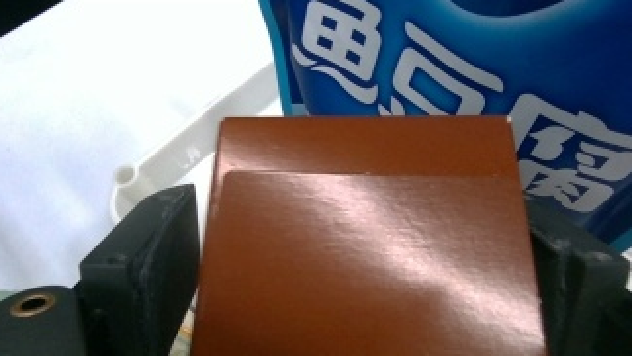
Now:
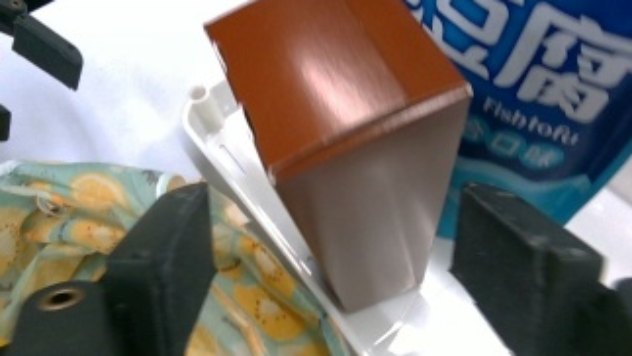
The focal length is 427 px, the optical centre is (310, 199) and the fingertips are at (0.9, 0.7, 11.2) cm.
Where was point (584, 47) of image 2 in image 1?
[583, 143]
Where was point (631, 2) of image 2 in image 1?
out of view
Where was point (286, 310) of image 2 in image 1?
out of view
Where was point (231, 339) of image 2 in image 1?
out of view
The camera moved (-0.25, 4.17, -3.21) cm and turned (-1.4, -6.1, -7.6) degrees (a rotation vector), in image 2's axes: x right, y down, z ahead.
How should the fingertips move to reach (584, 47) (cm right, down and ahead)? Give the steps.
Same point in image 1: (583, 143)
Lens distortion: small
Corrected for the turn = (583, 143) rotated by (1.4, 6.1, 7.6) degrees = (659, 170)
Parallax in y = 170 − 47 = 123 px
Pixels from centre = 170 − 199 = -29 px
Depth = (focal length × move down − pixels from centre × move ahead) / parallax = (427 × 4.17 − (-29) × (-3.21)) / 123 = (1780.59 − 93.09) / 123 = 1687.5 / 123 = 13.7 cm
Right of the camera = (x − centre x) × depth / focal length = (584 − 310) × 13.7 / 427 = 8.8 cm
Down from the camera = (y − centre y) × depth / focal length = (47 − 199) × 13.7 / 427 = -4.9 cm
From the fingertips = (right, down, depth) − fingertips = (8.8, -4.9, 13.7) − (0.9, 0.7, 11.2) = (7.9, -5.6, 2.5) cm
If I closed now, would that point be between the fingertips? no
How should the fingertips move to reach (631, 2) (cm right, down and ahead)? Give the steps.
Same point in image 1: out of view, so can't triangulate
Depth by eye ≈ 12.1 cm
Right of the camera = (x − centre x) × depth / focal length = (631 − 310) × 12.1 / 427 = 9.1 cm
Down from the camera = (y − centre y) × depth / focal length = (2 − 199) × 12.1 / 427 = -5.6 cm
From the fingertips = (right, down, depth) − fingertips = (9.1, -5.6, 12.1) − (0.9, 0.7, 11.2) = (8.2, -6.3, 0.9) cm
If I closed now, would that point be between the fingertips? no
